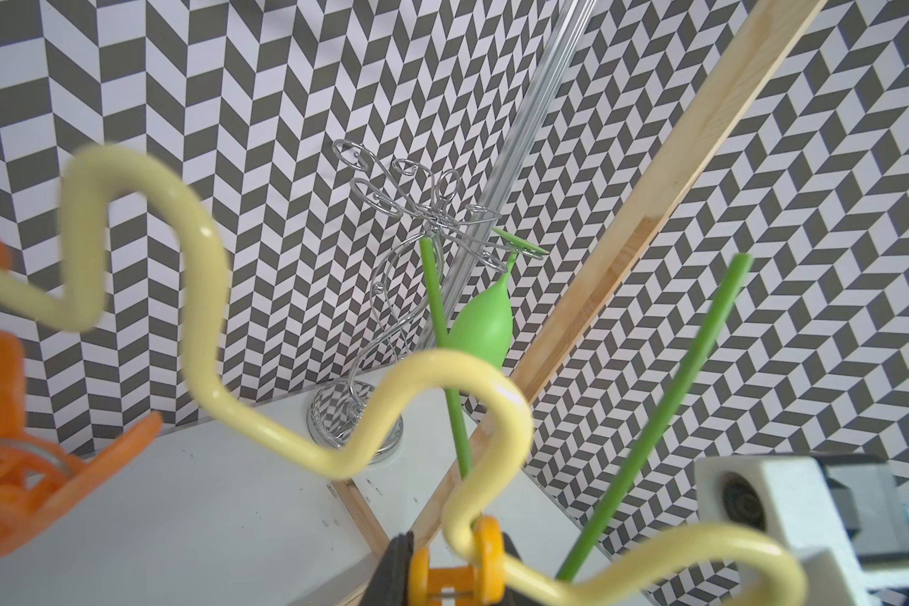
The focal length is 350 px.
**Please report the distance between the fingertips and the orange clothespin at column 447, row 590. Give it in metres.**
approx. 0.016m

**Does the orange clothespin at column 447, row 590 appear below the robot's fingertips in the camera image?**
yes

